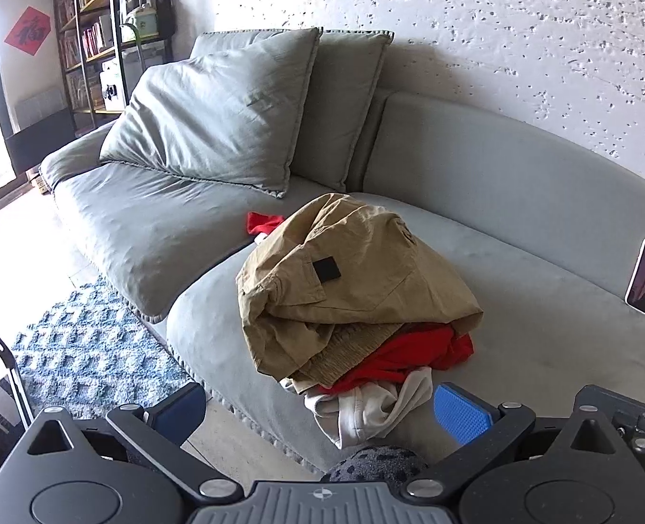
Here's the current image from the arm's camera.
depth to point (467, 358): 46.7 cm
point (487, 273) depth: 63.2 cm
depth of point (54, 185): 106.4 cm
point (565, 368) distance from viewpoint: 44.3 cm
point (106, 86) camera depth: 156.1 cm
point (443, 245) observed depth: 70.4 cm
point (591, 327) camera range: 51.0 cm
